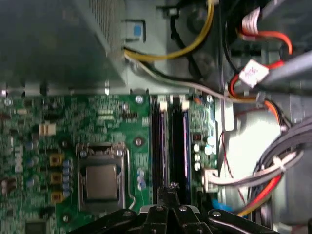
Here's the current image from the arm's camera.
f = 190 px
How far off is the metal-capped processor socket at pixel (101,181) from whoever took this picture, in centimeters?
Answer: Approx. 19.0 cm.
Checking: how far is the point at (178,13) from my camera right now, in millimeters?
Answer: Approx. 211 mm.
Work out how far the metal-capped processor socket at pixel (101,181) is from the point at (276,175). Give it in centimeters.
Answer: Approx. 15.4 cm.
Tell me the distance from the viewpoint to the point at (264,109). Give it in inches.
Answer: Approx. 8.6 in.
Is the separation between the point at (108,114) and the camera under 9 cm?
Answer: No.
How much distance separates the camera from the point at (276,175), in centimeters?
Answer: Approx. 14.8 cm.
